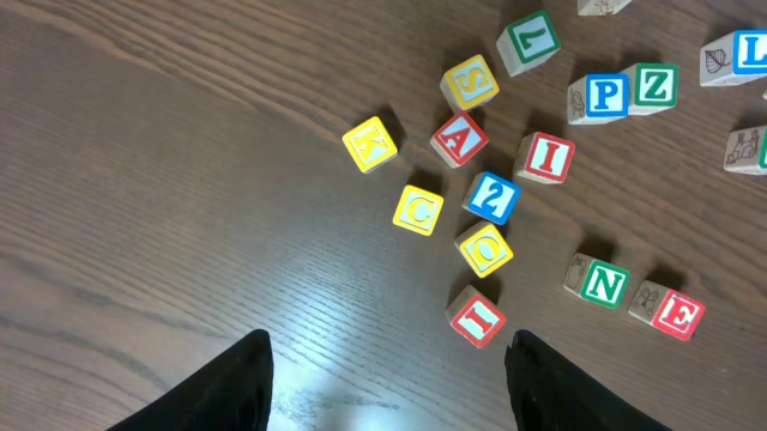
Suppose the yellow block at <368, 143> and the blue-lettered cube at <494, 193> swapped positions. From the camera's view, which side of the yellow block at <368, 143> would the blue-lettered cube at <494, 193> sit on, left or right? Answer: left
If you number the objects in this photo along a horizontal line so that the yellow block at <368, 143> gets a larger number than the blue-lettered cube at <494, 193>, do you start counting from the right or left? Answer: right
